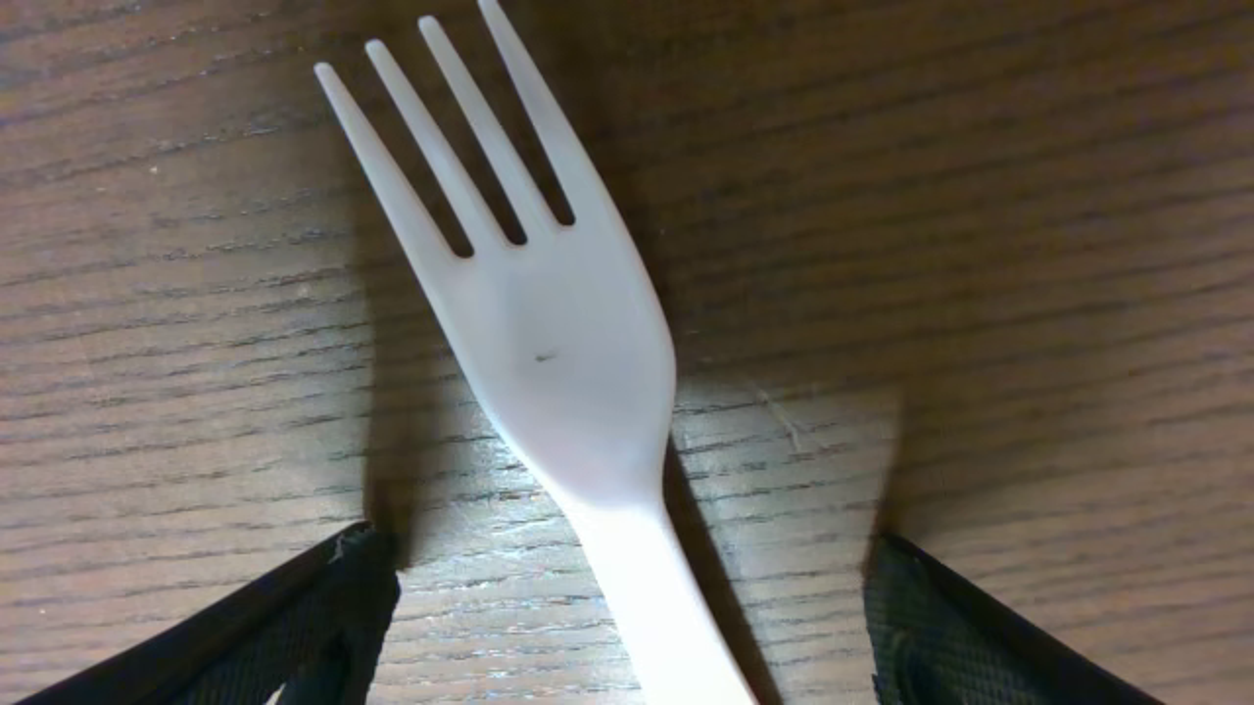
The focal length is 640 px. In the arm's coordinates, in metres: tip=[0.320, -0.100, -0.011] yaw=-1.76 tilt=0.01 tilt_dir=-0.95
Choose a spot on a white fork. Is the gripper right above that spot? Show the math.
White fork: at (545, 310)
Where the gripper would land: (620, 583)
Error right in the picture ≈ -0.009 m
Error up in the picture ≈ 0.043 m
Picture right, in the arm's axes = (cos(yaw), sin(yaw)) = (cos(-1.76), sin(-1.76)) = (-0.188, -0.982)
Picture up, in the arm's axes = (-sin(yaw), cos(yaw)) = (0.982, -0.188)
Move = error right * picture right + error up * picture up = -0.009 * (-0.188, -0.982) + 0.043 * (0.982, -0.188) = (0.044, 0.001) m
Goal = tip + move = (0.320, -0.100) + (0.044, 0.001) = (0.364, -0.099) m
Distance to move = sqrt(0.044^2 + 0.001^2) = 0.044 m
Lined up (within 0.02 m)? 0.044 >= 0.02, so no
